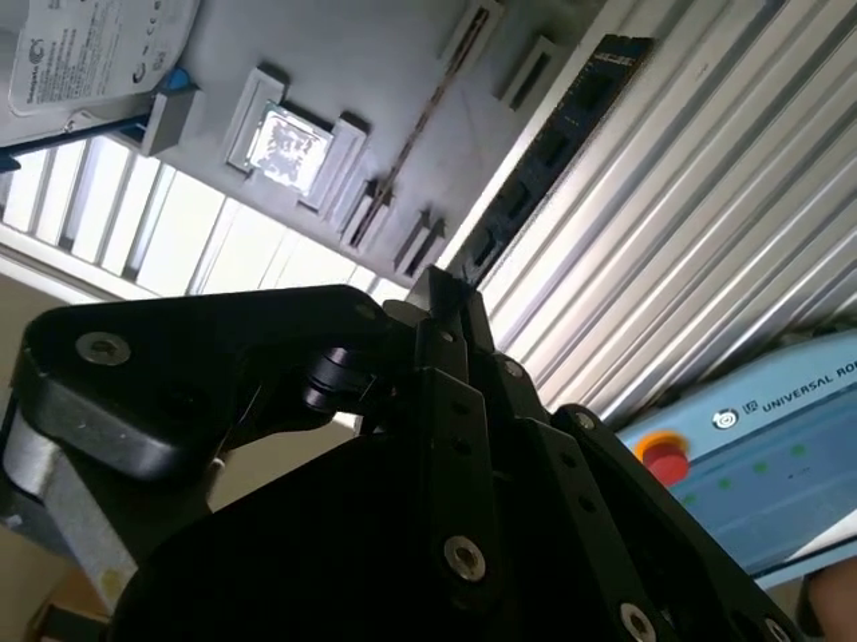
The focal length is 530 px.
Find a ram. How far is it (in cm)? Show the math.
Pixel: (563, 149)
Edges: (459, 276), (630, 38)
Apparent size = √((630 − 459)² + (276 − 38)²) = 293 px
Real size ≈ 7.4 cm
Distance = focal length × real size / apparent size = 530 × 7.4 / 293 = 13.4 cm
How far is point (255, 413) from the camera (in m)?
0.09
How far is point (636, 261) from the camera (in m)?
0.33
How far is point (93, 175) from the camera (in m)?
0.30
